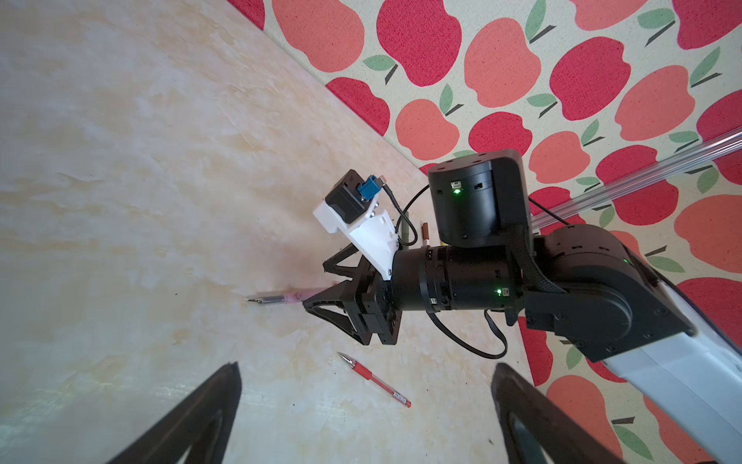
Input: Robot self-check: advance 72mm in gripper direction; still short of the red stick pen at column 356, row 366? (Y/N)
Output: Y
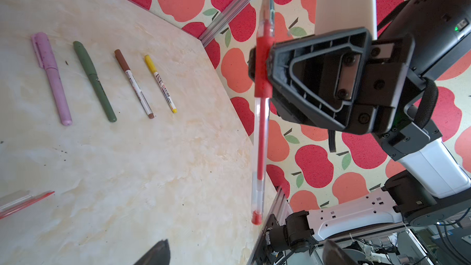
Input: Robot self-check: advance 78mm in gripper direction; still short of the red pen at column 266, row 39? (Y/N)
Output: N
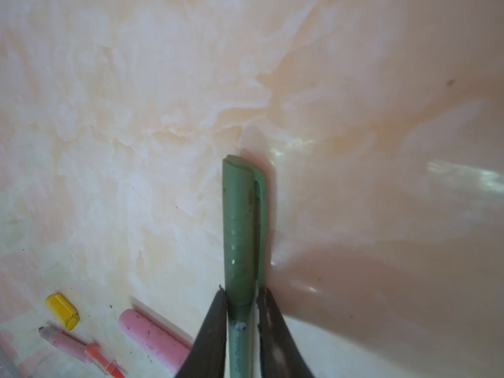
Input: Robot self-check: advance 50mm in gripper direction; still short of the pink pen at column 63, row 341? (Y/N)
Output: Y
